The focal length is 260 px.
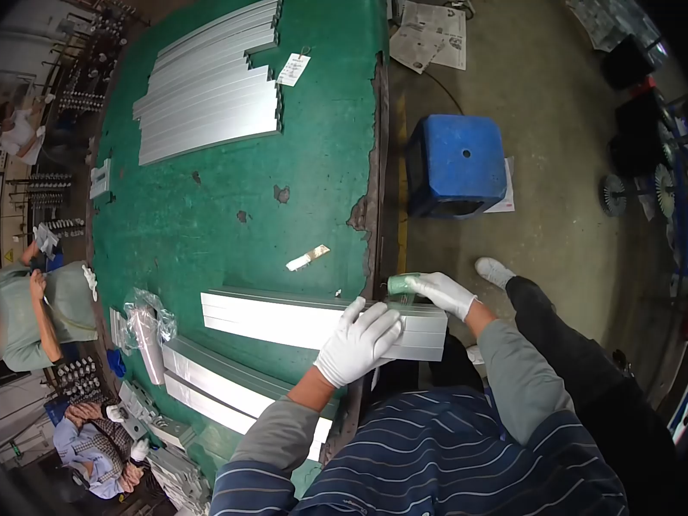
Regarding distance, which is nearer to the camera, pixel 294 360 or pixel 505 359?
pixel 505 359

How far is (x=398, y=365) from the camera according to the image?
2.779 feet

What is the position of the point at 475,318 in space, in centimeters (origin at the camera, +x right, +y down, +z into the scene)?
(22.6, 10.2, 40.3)

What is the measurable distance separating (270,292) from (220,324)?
13.3 cm

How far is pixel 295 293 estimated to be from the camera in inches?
21.29

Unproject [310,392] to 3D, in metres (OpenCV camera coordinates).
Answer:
(-0.050, 0.212, 0.375)

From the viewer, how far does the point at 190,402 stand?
21.28 inches

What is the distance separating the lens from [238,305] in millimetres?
499

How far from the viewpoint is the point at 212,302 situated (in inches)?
19.74

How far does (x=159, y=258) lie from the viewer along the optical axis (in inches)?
23.80

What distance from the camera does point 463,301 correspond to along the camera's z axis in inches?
16.63

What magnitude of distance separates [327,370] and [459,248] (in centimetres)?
92.2

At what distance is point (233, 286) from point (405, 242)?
0.81 m

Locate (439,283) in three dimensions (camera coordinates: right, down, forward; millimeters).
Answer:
(174, 45, 456)

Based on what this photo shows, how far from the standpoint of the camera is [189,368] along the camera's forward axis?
528mm

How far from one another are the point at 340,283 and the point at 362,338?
0.488ft

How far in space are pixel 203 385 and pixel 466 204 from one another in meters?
1.25

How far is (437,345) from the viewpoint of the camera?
16.06 inches

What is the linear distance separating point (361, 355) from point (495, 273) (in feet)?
2.90
